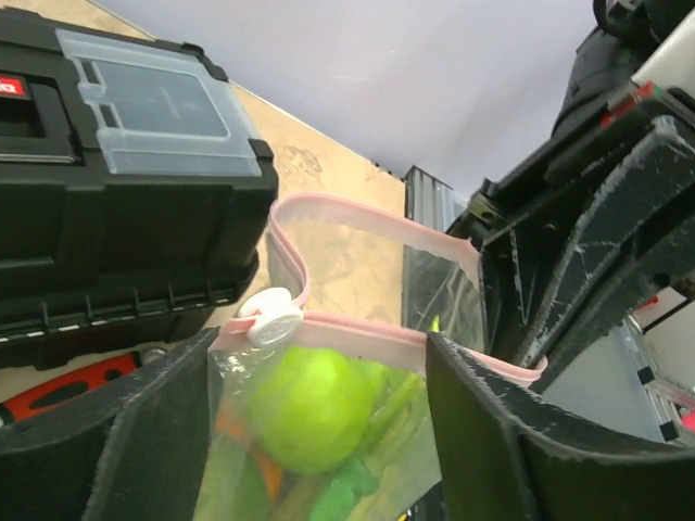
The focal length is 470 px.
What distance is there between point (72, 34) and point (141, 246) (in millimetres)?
163

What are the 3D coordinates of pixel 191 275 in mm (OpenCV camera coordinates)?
(-118, 11, 353)

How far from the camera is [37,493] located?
0.185ft

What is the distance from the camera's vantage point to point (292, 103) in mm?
885

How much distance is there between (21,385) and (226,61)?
2.193 ft

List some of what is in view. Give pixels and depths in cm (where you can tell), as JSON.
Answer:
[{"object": "green apple", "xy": [311, 403]}, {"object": "white slider", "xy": [270, 317], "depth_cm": 13.2}]

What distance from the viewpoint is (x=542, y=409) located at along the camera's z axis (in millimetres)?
85

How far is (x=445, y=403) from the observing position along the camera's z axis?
11.6 centimetres

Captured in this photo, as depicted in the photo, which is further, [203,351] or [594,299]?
[594,299]

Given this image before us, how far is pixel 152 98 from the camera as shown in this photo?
1.079 feet

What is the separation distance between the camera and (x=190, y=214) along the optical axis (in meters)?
0.313

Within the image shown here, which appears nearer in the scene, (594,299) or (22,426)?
(22,426)

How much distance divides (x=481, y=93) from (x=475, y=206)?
68.3cm

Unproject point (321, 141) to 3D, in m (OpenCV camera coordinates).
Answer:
(-0.046, -0.212, 0.837)

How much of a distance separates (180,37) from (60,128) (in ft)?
2.145

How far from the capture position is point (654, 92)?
0.509 ft

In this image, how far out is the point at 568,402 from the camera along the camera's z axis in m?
0.713

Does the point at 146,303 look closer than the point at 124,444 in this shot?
No
